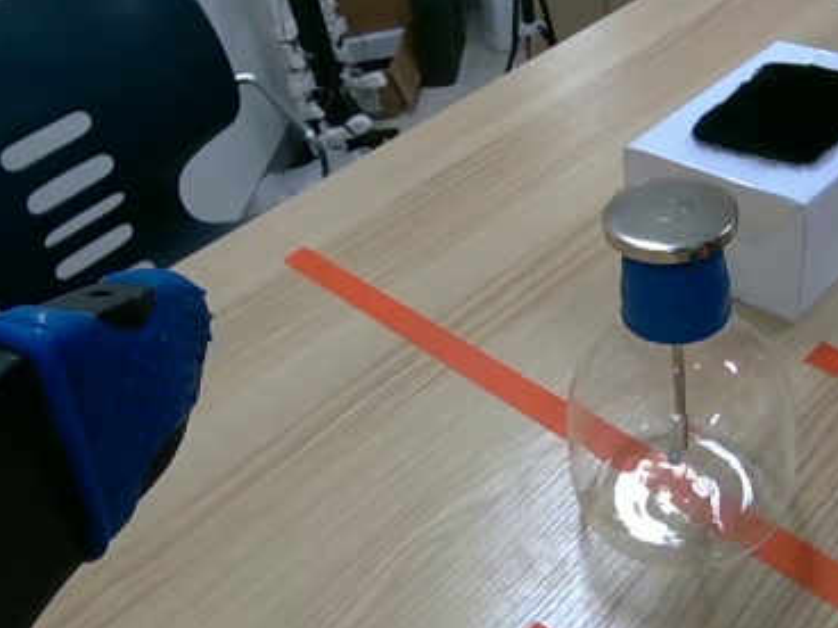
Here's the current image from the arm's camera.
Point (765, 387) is 8.0 cm above the table.
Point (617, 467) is 5.9 cm above the table.
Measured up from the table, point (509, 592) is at 0.0 cm.
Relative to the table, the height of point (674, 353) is 10.3 cm.
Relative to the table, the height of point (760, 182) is 7.7 cm.
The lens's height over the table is 33.0 cm.
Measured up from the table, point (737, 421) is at 7.5 cm.
